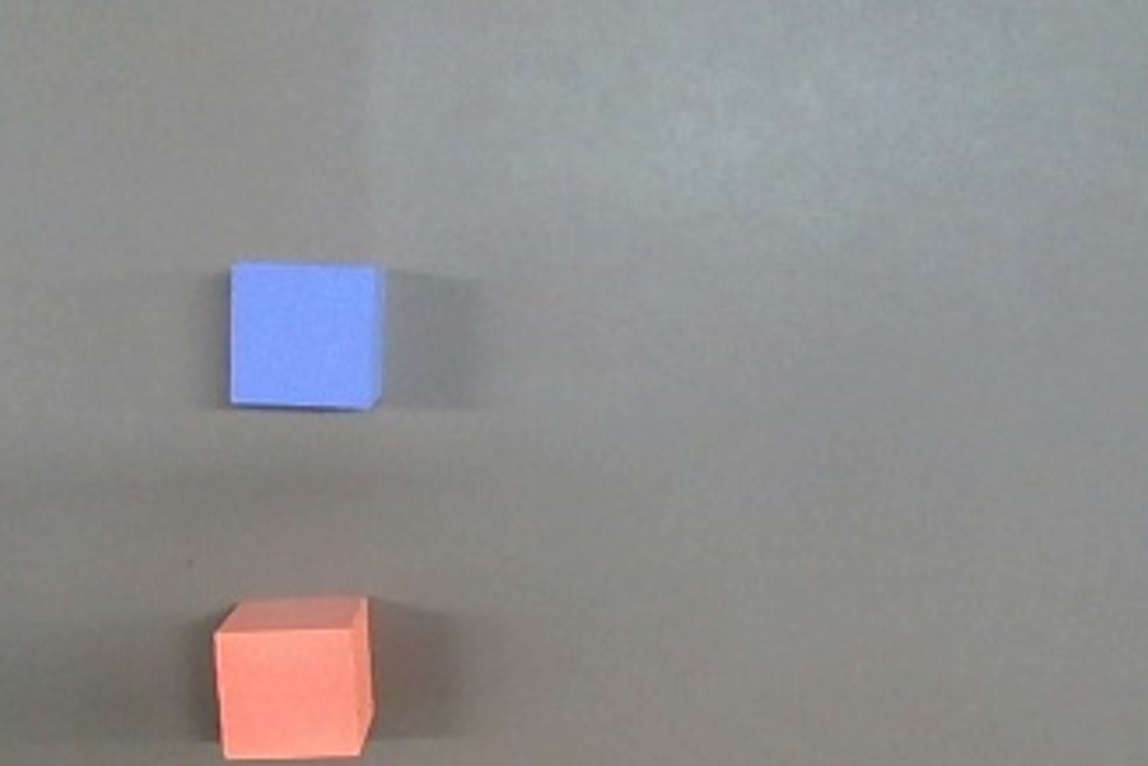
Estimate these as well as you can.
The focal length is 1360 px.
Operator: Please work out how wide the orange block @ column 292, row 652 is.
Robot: 0.067 metres
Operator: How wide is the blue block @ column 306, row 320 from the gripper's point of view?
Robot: 0.063 metres
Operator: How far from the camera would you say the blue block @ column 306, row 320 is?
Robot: 0.576 metres
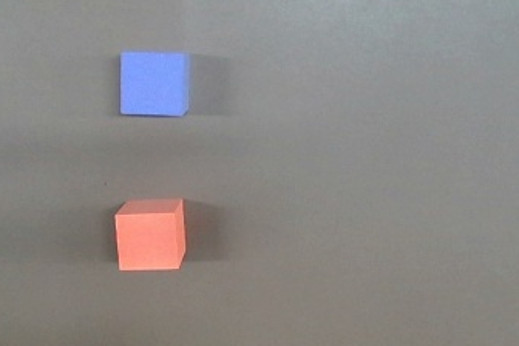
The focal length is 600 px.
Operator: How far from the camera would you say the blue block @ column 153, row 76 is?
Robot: 0.577 metres
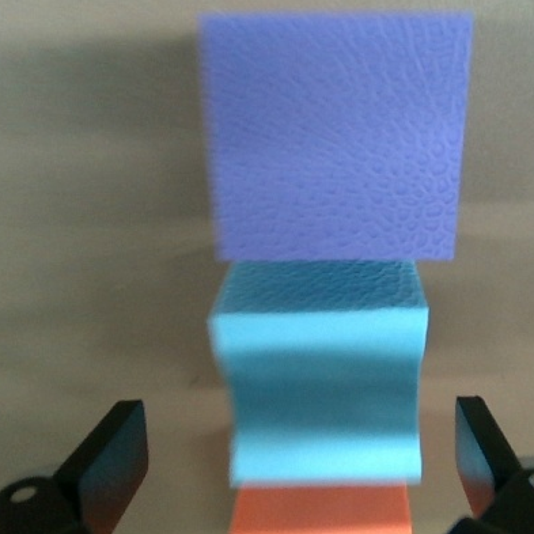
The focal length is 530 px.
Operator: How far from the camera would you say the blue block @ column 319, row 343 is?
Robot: 0.142 metres
